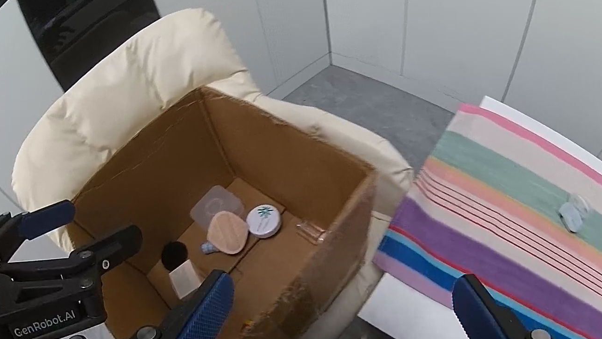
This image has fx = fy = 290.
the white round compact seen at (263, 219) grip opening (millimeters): 57
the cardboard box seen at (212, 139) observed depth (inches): 17
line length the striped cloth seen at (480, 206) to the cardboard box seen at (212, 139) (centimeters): 45
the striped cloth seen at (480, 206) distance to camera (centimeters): 43
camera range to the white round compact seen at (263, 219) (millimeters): 456
